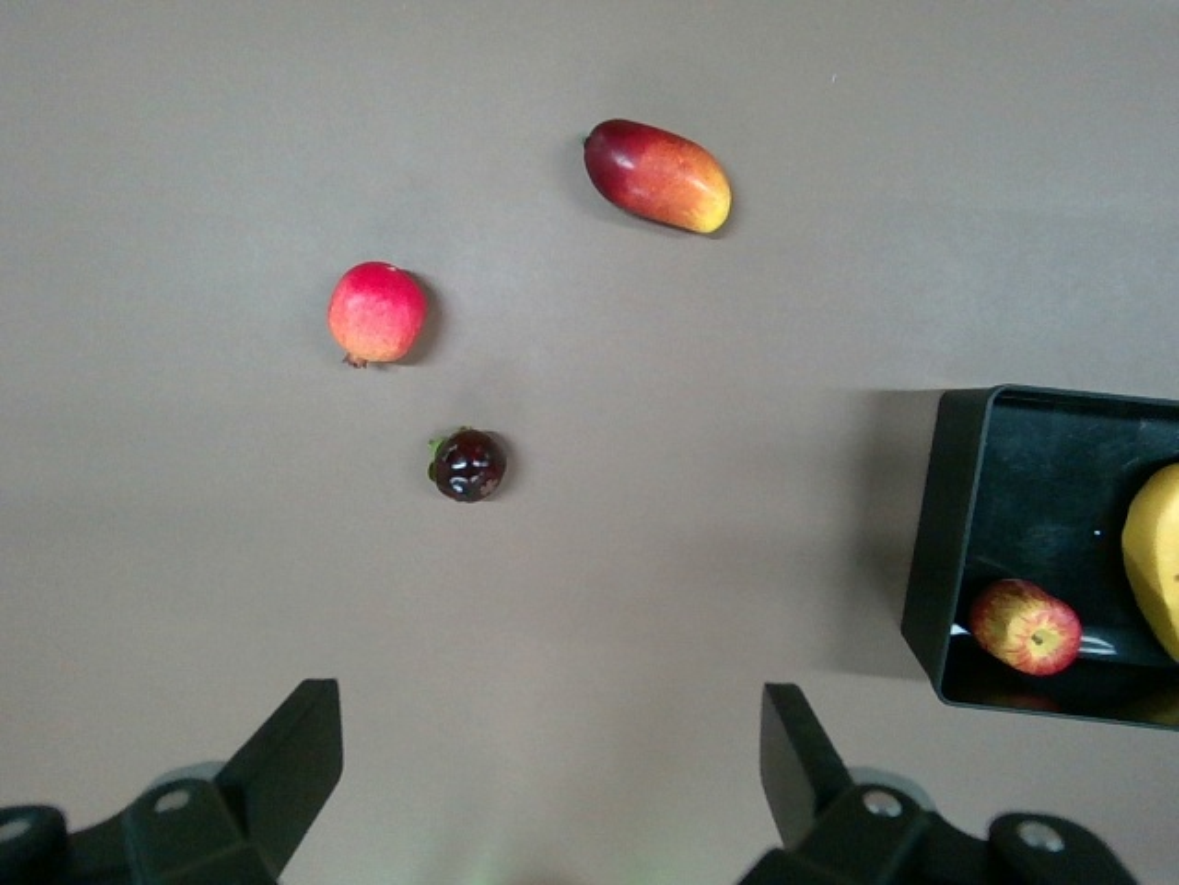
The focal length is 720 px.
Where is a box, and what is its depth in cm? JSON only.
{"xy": [931, 552], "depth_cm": 57.7}
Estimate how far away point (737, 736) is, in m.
0.652
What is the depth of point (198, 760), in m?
0.687
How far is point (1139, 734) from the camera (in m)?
0.632
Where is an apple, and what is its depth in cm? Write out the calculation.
Position in the image: (1028, 625)
Edge pixels: (1004, 664), (1047, 593)
Size in pixels = sqrt((1047 - 1004)^2 + (664 - 593)^2) = 83 px
Real size ≈ 6.5 cm
Depth = focal length * real size / size in pixels = 720 * 6.5 / 83 = 56.4 cm
